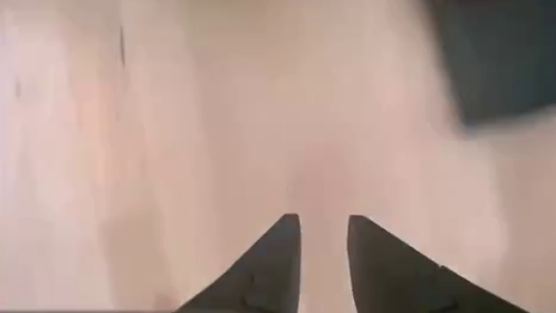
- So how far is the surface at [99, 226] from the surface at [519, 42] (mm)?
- 320 millimeters
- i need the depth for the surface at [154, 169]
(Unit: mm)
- 284 millimeters
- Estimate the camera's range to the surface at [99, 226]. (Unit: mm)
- 290 millimeters
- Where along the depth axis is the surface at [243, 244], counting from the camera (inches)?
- 10.9 inches
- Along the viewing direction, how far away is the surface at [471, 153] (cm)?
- 25.8 centimeters
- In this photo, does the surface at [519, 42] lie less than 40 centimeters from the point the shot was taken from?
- yes
